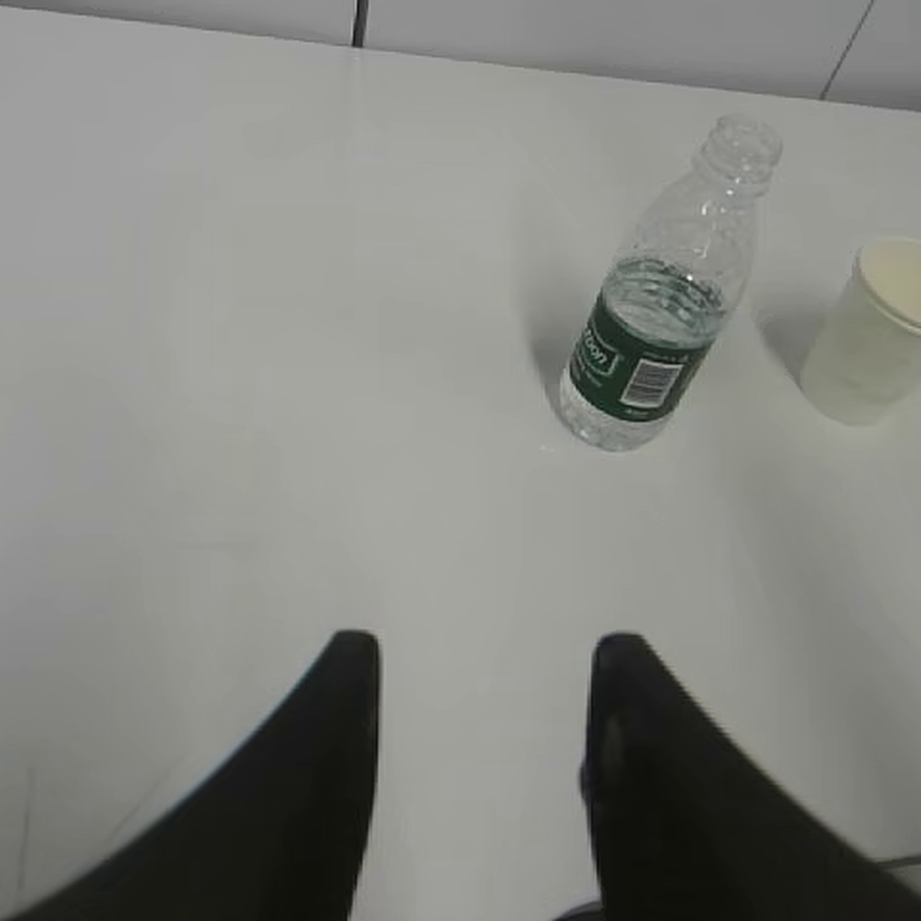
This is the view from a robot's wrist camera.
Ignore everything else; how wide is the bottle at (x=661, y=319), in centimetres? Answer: 5.7
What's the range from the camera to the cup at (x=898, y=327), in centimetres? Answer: 45.8
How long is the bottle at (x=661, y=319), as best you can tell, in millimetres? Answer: 167
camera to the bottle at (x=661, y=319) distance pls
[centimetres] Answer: 40.2
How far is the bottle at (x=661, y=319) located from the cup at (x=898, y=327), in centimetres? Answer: 13.7
